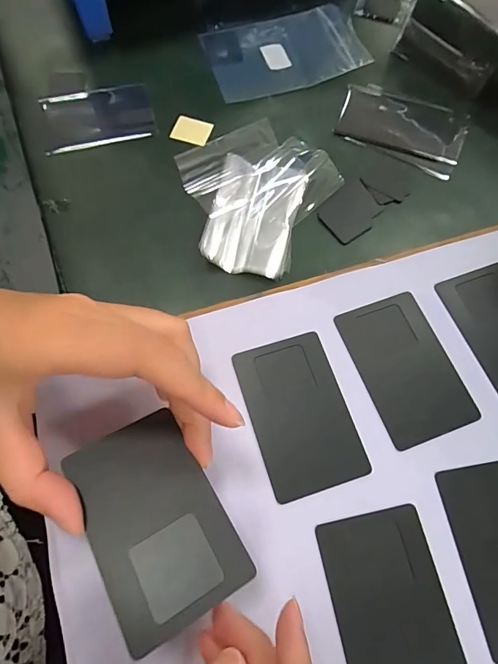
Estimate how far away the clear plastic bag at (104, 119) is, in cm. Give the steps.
Endpoints: (44, 127), (152, 109)
True size ≈ 8.8 cm
Size in the image = √((152 − 44)² + (127 − 109)²) = 109 px
Focal length ≈ 410 px
Depth = focal length × true size ÷ size in the image = 410 × 8.8 ÷ 109 = 33.1 cm
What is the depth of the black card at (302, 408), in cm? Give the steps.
Endpoints: (276, 342), (326, 489)
True size ≈ 8.7 cm
Size in the image = √((326 − 276)² + (489 − 342)²) = 155 px
Depth = focal length × true size ÷ size in the image = 410 × 8.7 ÷ 155 = 23.0 cm
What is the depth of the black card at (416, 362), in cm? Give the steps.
Endpoints: (374, 303), (439, 436)
True size ≈ 8.7 cm
Size in the image = √((439 − 374)² + (436 − 303)²) = 148 px
Depth = focal length × true size ÷ size in the image = 410 × 8.7 ÷ 148 = 24.1 cm
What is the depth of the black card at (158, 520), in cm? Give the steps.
Endpoints: (105, 437), (196, 620)
True size ≈ 8.7 cm
Size in the image = √((196 − 105)² + (620 − 437)²) = 204 px
Depth = focal length × true size ÷ size in the image = 410 × 8.7 ÷ 204 = 17.5 cm
